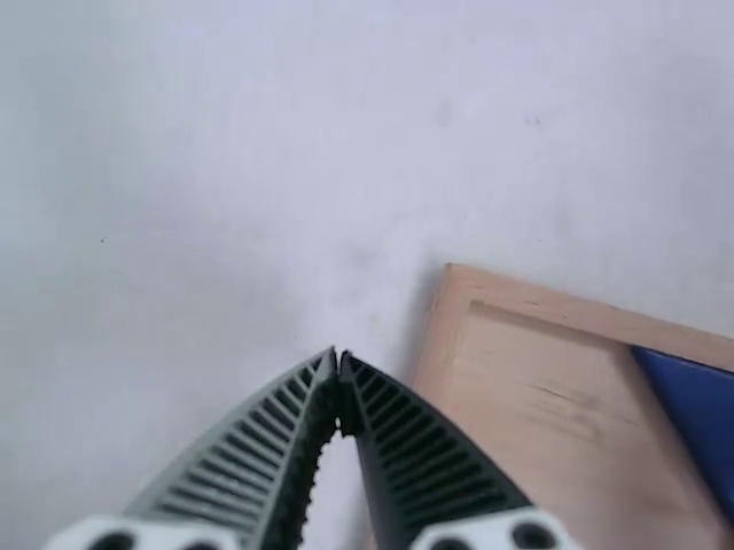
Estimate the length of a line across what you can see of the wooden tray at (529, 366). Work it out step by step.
Physical size ~ 8.4 cm
Edge pixels: (415, 376), (686, 451)
Size in pixels = sqrt((686 - 415)**2 + (451 - 376)**2) = 281 px
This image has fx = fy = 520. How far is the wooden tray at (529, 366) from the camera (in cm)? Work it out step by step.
Distance = focal length * physical size / size in pixels = 520 * 8.4 / 281 = 15.5 cm
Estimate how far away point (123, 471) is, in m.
0.161
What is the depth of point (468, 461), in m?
0.089
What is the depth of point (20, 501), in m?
0.161
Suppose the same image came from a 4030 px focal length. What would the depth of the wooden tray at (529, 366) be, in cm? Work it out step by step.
Distance = focal length * physical size / size in pixels = 4030 * 8.4 / 281 = 120.5 cm
